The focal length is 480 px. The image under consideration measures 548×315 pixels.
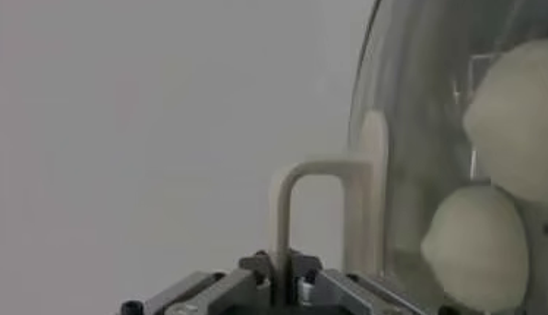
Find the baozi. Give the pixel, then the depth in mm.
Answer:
[542, 119], 208 mm

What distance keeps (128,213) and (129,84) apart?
0.134 metres

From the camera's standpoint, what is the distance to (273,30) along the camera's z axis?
1.625 ft

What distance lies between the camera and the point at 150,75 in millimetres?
492

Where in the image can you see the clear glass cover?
(432,60)

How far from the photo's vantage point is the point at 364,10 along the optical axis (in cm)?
49.7

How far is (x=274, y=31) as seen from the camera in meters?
0.495

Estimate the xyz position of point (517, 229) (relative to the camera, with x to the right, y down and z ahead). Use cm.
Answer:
(12.9, 3.8, 25.9)

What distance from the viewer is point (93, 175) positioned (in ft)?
1.626

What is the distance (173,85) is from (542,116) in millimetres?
364

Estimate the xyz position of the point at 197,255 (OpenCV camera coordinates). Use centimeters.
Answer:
(-8.1, 10.2, 50.3)

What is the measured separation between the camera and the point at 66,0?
48.7 centimetres

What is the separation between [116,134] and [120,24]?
0.114 meters

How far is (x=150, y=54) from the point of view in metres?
0.491

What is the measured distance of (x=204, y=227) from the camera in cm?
50.2

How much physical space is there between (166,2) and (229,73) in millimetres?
99
